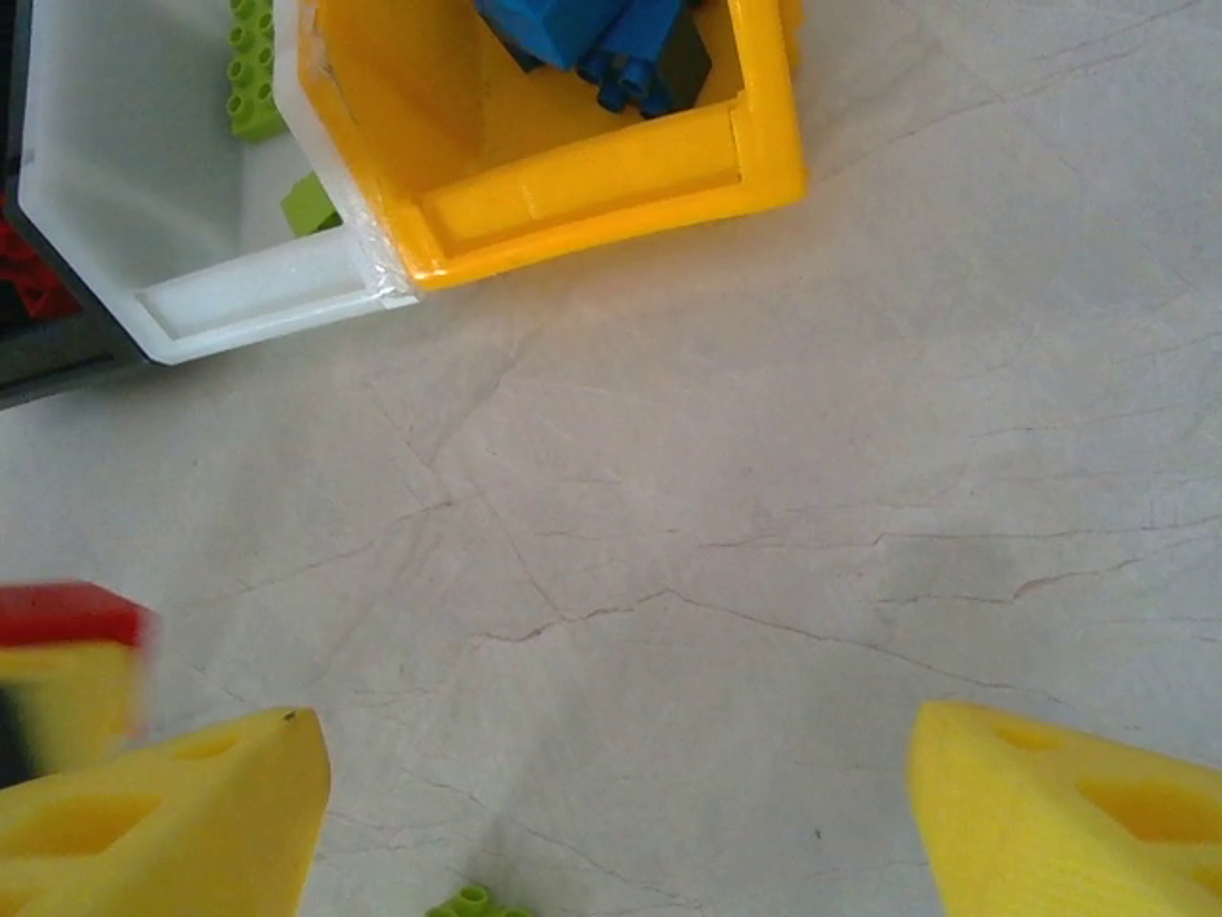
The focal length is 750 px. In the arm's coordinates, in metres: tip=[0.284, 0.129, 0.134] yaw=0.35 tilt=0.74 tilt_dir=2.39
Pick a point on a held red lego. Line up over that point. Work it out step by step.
Held red lego: pixel (56, 614)
Where the gripper would land: (786, 665)
Error right in the image ~ -0.146 m
Error up in the image ~ 0.016 m
Image right, in the arm's axes = (cos(yaw), sin(yaw)) = (cos(0.35), sin(0.35)) = (0.939, 0.343)
Image up, in the arm's axes = (-sin(yaw), cos(yaw)) = (-0.343, 0.939)
Move = error right * image right + error up * image up = -0.146 * (0.939, 0.343) + 0.016 * (-0.343, 0.939) = (-0.143, -0.035) m
New position = tip + move = (0.284, 0.129) + (-0.143, -0.035) = (0.141, 0.094) m
Length of the move = sqrt((-0.143)**2 + (-0.035)**2) = 0.147 m
Lined up before the move (within 0.02 m)? 0.147 >= 0.02, so no
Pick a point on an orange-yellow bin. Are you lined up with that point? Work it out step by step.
Orange-yellow bin: pixel (573, 191)
Where the gripper would land: (786, 665)
Error right in the image ~ -0.043 m
Error up in the image ~ 0.127 m
Image right, in the arm's axes = (cos(yaw), sin(yaw)) = (cos(0.35), sin(0.35)) = (0.939, 0.343)
Image up, in the arm's axes = (-sin(yaw), cos(yaw)) = (-0.343, 0.939)
Move = error right * image right + error up * image up = -0.043 * (0.939, 0.343) + 0.127 * (-0.343, 0.939) = (-0.084, 0.105) m
New position = tip + move = (0.284, 0.129) + (-0.084, 0.105) = (0.200, 0.234) m
Length of the move = sqrt((-0.084)**2 + 0.105**2) = 0.134 m
Lined up (within 0.02 m)? 0.134 >= 0.02, so no
